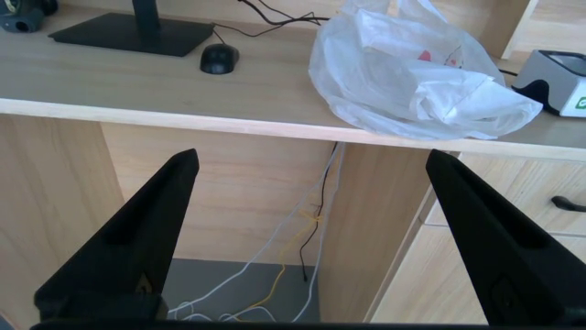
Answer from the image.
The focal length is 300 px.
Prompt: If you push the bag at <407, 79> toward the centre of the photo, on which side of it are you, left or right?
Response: right

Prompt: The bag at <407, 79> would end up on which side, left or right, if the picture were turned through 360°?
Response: right

